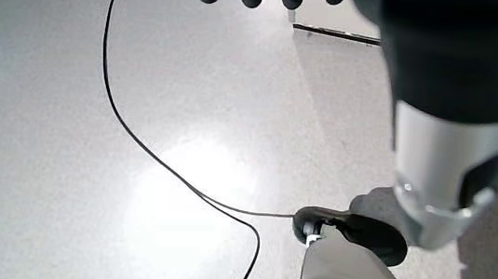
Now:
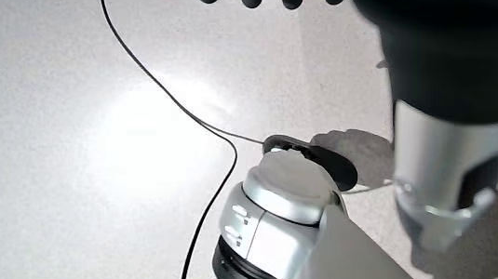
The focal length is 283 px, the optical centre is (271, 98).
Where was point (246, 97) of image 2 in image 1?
[265, 169]
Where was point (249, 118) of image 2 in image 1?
[273, 193]
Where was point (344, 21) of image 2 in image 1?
[352, 70]
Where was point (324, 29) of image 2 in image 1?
[333, 82]
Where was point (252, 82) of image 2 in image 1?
[269, 151]
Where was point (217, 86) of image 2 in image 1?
[233, 162]
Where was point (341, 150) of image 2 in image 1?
[381, 214]
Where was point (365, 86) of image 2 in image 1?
[391, 136]
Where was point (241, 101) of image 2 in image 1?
[261, 175]
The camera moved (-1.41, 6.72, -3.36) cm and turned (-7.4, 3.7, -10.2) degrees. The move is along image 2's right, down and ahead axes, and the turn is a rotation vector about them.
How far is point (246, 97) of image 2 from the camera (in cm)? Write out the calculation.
Same point in image 1: (265, 169)
Lens distortion: small
Without the rotation = (265, 169) rotated by (7.4, -3.7, 10.2) degrees = (238, 128)
Disparity in y = 128 − 97 = 31 px
Pixels from centre = 128 − 98 = 30 px
Depth = (focal length × move down − pixels from centre × move ahead) ÷ disparity = (283 × 6.72 − 30 × (-3.36)) ÷ 31 = (1901.76 − (-100.8)) ÷ 31 = 2002.56 ÷ 31 = 64.6 cm
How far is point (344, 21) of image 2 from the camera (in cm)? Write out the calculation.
Same point in image 1: (352, 70)
Lens distortion: small
Without the rotation = (352, 70) rotated by (7.4, -3.7, 10.2) degrees = (341, 47)
Disparity in y = 47 − 21 = 26 px
Pixels from centre = 47 − 98 = -51 px
Depth = (focal length × move down − pixels from centre × move ahead) ÷ disparity = (283 × 6.72 − (-51) × (-3.36)) ÷ 26 = (1901.76 − 171.36) ÷ 26 = 1730.4 ÷ 26 = 66.6 cm
